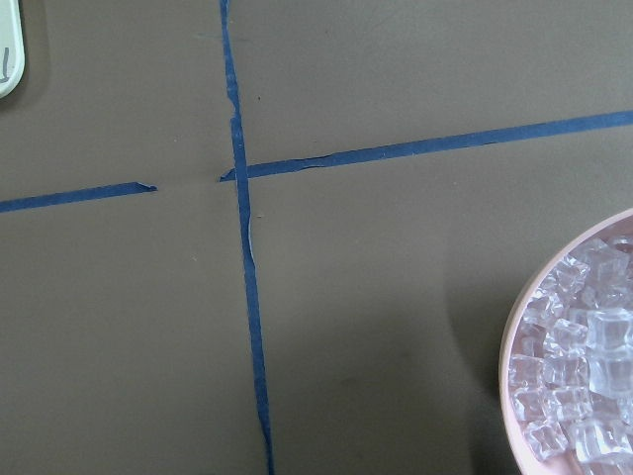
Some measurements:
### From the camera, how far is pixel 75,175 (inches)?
Roughly 15 in.

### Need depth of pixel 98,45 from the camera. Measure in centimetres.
That's 39 cm.

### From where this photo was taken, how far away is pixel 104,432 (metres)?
I'd estimate 0.38 m.

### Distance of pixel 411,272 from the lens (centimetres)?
Estimated at 35 cm.

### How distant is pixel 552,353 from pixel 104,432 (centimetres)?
~35 cm

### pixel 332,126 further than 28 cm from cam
Yes

